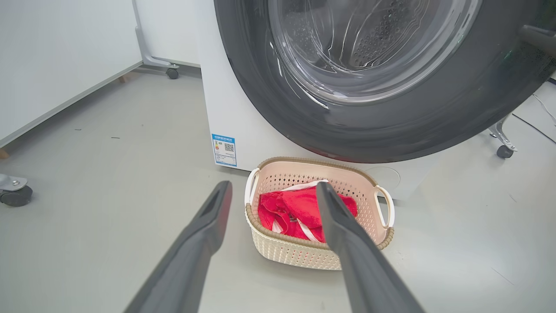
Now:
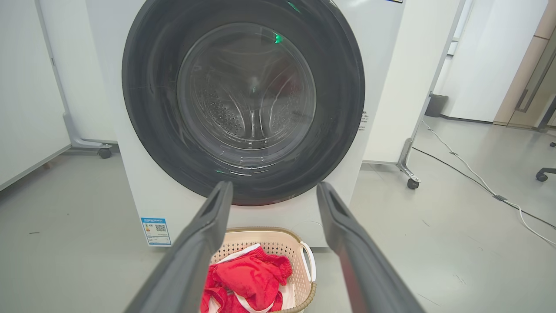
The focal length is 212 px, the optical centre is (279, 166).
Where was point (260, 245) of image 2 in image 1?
[328, 181]
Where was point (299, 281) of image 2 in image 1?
[366, 224]
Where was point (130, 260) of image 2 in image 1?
[198, 174]
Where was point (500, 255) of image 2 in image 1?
out of view
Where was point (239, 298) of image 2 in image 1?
[303, 227]
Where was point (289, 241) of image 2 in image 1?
[362, 183]
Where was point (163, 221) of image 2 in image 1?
[232, 140]
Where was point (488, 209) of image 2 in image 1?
out of view
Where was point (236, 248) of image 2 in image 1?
[301, 180]
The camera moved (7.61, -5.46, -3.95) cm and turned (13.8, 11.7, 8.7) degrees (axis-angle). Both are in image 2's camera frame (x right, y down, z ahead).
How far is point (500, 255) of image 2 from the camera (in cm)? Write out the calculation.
Same point in image 1: out of view, so can't triangulate
Depth ≈ 75.3 cm
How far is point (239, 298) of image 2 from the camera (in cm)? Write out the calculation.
Same point in image 1: (303, 227)
Lens distortion: small
With the camera's turn undone = (303, 227) rotated by (-13.8, -11.7, -8.7) degrees = (274, 285)
Shift in x = 274 − 239 = 35 px
Pixels from centre = 274 − 279 = -5 px
Depth = (focal length × move right − pixels from centre × move ahead) ÷ shift = (212 × 7.61 − (-5) × (-3.95)) ÷ 35 = (1613.32 − 19.75) ÷ 35 = 1593.57 ÷ 35 = 45.5 cm
